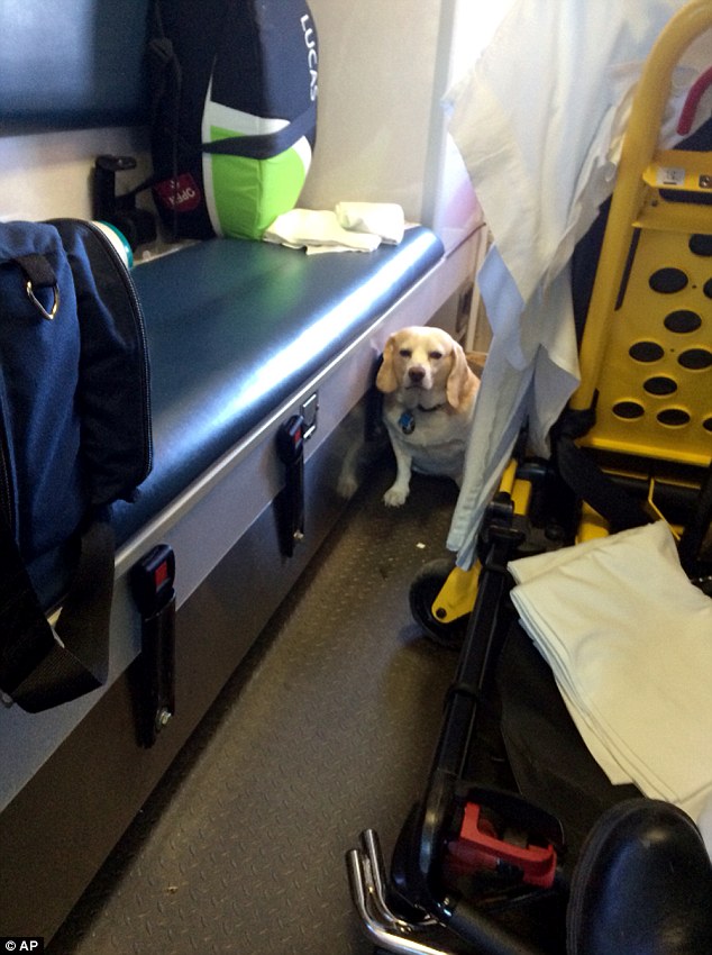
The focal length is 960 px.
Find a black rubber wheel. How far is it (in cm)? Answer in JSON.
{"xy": [425, 606], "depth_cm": 163.5}
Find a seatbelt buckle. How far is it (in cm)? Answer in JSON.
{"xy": [156, 643], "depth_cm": 119.7}
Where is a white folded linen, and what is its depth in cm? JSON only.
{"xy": [318, 233], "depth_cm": 193.2}
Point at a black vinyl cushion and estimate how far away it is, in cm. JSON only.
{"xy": [248, 342], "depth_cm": 142.6}
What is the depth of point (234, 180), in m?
1.89
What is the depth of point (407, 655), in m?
1.64
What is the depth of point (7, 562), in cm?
96.5
